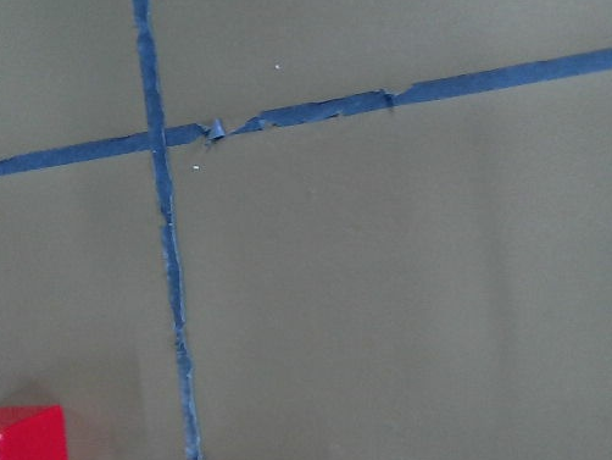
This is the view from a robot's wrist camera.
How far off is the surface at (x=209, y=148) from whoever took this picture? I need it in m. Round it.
0.31 metres
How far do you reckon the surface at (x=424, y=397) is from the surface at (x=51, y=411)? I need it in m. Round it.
0.21 metres
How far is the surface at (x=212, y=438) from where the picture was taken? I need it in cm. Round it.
30 centimetres
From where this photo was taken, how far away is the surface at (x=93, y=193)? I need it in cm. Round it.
32 centimetres
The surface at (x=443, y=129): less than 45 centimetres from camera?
yes
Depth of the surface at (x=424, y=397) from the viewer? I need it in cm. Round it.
28 centimetres
